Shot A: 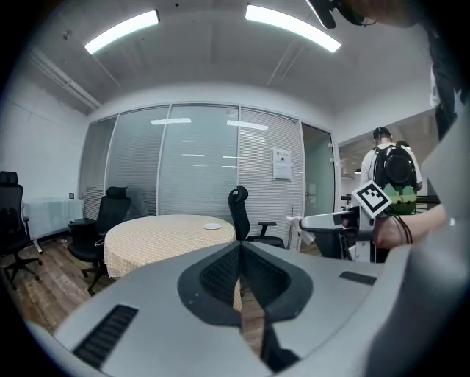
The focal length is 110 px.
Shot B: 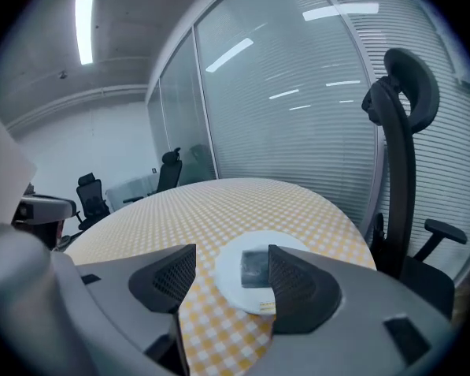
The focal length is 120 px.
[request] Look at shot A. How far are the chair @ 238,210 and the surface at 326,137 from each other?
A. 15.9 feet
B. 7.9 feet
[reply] B
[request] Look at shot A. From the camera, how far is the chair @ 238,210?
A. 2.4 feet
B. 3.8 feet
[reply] B
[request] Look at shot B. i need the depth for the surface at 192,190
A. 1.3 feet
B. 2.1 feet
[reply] B
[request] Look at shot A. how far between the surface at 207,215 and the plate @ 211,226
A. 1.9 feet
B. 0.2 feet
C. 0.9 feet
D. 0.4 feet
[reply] A
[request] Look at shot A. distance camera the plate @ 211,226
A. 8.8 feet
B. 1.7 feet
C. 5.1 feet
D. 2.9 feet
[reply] D
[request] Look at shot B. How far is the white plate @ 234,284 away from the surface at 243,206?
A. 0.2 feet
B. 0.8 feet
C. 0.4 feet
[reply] B
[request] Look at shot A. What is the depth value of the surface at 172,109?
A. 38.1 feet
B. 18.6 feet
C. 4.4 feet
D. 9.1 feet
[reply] C
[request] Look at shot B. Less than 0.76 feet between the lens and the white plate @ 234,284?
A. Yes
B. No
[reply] A
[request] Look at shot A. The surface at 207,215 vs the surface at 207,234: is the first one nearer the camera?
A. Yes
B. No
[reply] B
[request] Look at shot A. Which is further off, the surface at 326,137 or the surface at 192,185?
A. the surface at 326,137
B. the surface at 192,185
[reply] A
